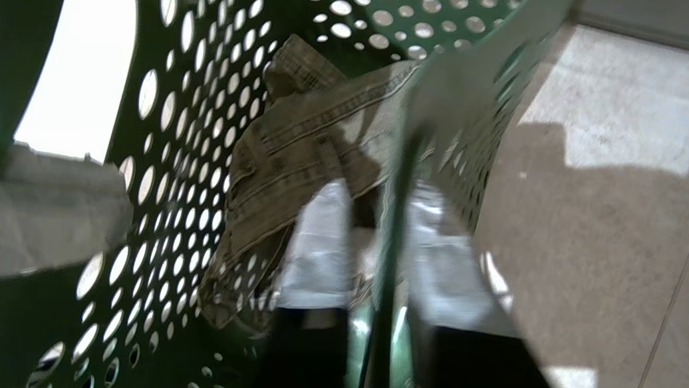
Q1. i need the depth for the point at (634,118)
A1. Looking through the camera, the point at (634,118) is about 17.1 inches away.

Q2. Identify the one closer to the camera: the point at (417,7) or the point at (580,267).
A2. Of the point at (417,7) and the point at (580,267), the shallower in depth is the point at (417,7).

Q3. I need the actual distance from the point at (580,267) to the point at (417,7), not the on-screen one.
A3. The point at (580,267) and the point at (417,7) sit about 13.7 inches from each other.

